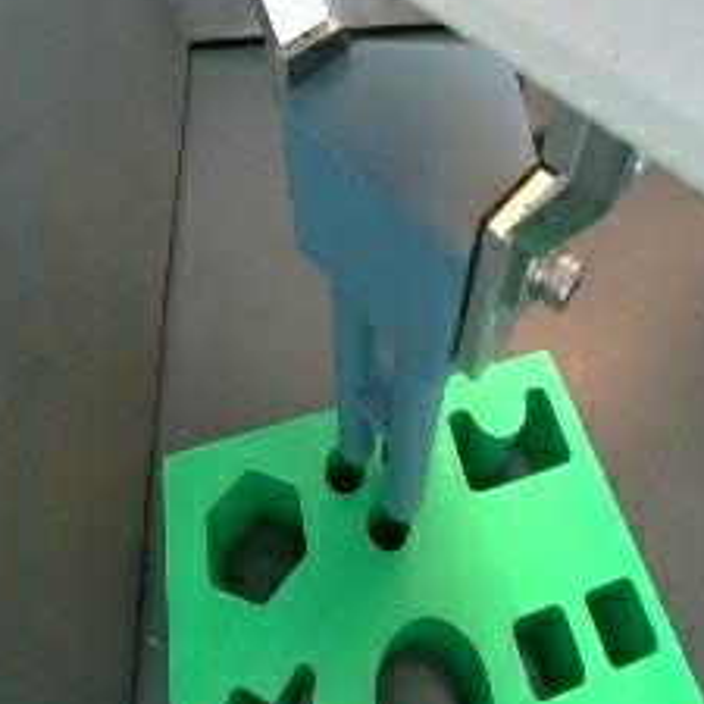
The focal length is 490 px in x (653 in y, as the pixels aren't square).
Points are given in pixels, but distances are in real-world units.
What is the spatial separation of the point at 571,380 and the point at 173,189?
34.0 centimetres

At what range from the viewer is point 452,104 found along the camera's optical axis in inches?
5.45

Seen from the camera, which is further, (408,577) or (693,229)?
(693,229)

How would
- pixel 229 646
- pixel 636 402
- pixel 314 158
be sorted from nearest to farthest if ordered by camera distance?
pixel 314 158 < pixel 229 646 < pixel 636 402

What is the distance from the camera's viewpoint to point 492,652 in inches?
8.81

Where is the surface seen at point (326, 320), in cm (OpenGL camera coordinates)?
(-1.9, 1.8, -37.1)

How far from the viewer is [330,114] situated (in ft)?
0.430

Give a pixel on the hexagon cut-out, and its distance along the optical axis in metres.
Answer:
[258, 539], 0.292 metres

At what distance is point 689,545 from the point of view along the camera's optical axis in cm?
29.8

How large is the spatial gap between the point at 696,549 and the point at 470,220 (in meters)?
0.278

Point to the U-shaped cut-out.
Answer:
(511, 458)

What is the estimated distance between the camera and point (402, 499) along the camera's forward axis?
0.206 m

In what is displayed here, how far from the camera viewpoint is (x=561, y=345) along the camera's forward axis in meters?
0.364

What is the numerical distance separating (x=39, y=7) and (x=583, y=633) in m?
0.474

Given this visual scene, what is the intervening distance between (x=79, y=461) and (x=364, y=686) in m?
0.180

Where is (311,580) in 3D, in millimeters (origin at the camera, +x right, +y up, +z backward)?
(-20, -83, -238)

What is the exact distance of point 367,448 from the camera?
0.733 ft

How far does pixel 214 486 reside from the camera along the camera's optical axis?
258 mm

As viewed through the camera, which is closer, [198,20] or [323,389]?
[323,389]

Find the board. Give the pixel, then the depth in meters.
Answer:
[583,542], 0.247 meters
